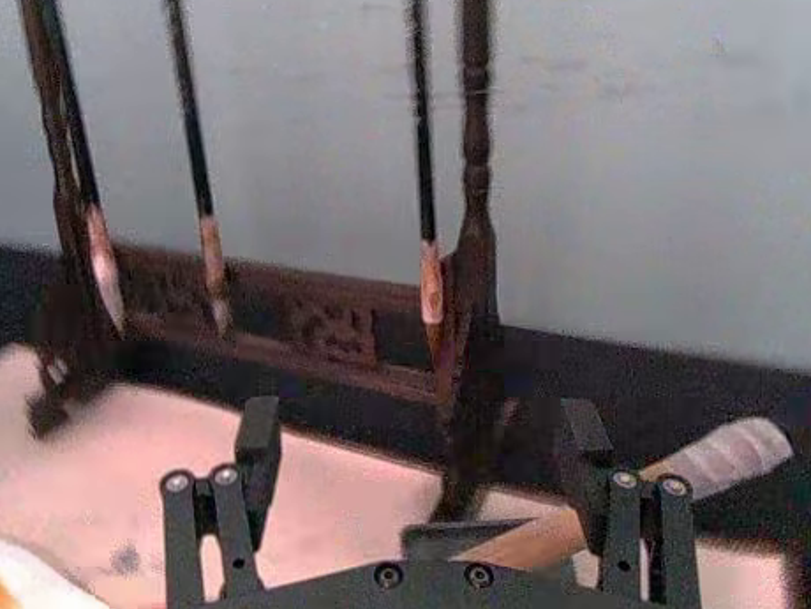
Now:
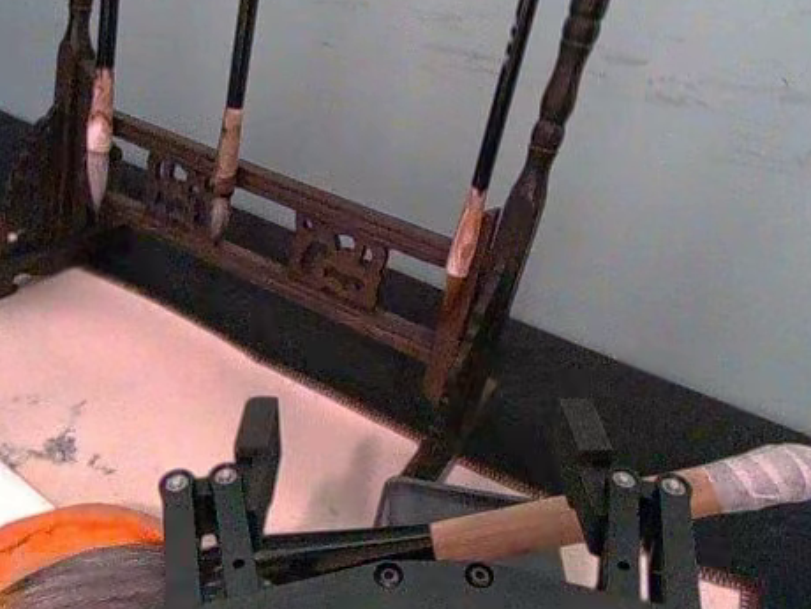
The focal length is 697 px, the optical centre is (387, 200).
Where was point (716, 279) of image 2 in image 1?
[714, 249]
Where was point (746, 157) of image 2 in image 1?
[706, 127]
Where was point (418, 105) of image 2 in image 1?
[393, 153]
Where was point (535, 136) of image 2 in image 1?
[467, 180]
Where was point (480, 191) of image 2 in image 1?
[430, 242]
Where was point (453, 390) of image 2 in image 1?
[457, 427]
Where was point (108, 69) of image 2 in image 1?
[96, 206]
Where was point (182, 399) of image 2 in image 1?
hidden
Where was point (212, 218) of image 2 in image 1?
[216, 317]
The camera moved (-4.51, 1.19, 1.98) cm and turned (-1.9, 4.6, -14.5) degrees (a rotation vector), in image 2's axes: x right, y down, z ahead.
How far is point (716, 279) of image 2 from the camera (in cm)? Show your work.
Same point in image 1: (714, 249)
Lens distortion: small
Corrected for the turn = (714, 249) rotated by (1.9, -4.6, 14.5) degrees = (629, 295)
Disparity in x = 629 - 716 = -87 px
Pixels from centre = 629 - 387 = 242 px
Depth = (focal length × move right - pixels from centre × move ahead) / disparity = (697 × (-4.51) - 242 × 1.98) / (-87) = (-3143.47 - 479.16) / (-87) = -3622.63 / (-87) = 41.6 cm
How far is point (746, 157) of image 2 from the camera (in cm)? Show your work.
Same point in image 1: (706, 127)
Lens distortion: small
Corrected for the turn = (706, 127) rotated by (1.9, -4.6, 14.5) degrees = (652, 179)
Disparity in x = 652 - 746 = -94 px
Pixels from centre = 652 - 387 = 265 px
Depth = (focal length × move right - pixels from centre × move ahead) / disparity = (697 × (-4.51) - 265 × 1.98) / (-94) = (-3143.47 - 524.7) / (-94) = -3668.17 / (-94) = 39.0 cm
